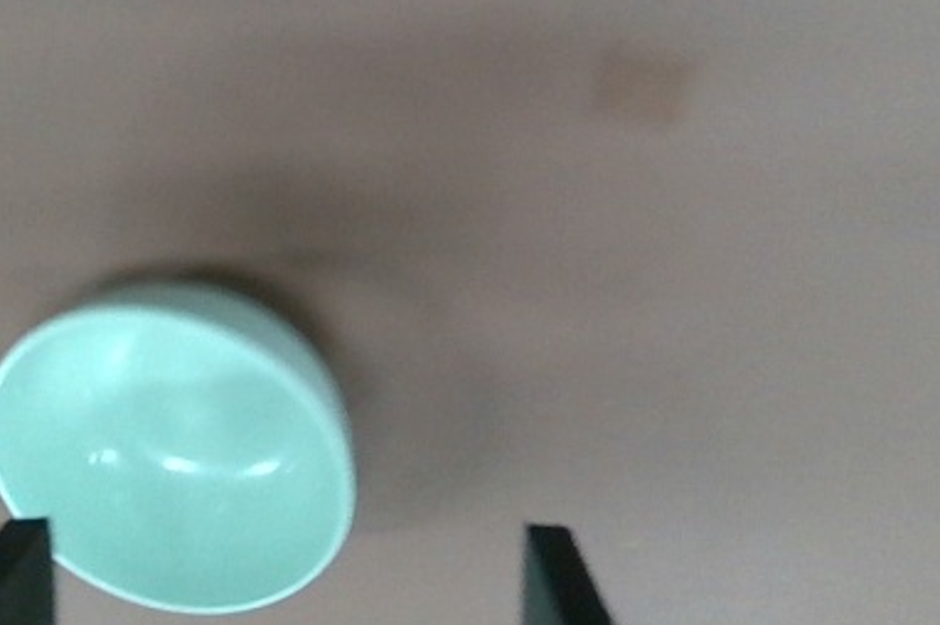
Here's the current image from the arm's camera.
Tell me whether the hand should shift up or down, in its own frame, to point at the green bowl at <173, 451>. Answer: down
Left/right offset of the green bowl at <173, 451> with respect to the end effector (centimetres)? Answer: left 5.6
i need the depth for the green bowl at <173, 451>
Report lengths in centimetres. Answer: 35.5
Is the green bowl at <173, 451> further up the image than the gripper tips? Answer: yes
